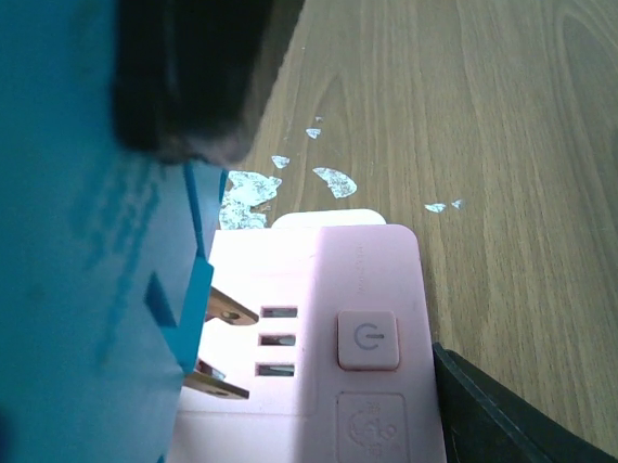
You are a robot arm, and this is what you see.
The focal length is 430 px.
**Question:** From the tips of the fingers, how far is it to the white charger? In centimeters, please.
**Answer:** My estimate: 2 centimetres.

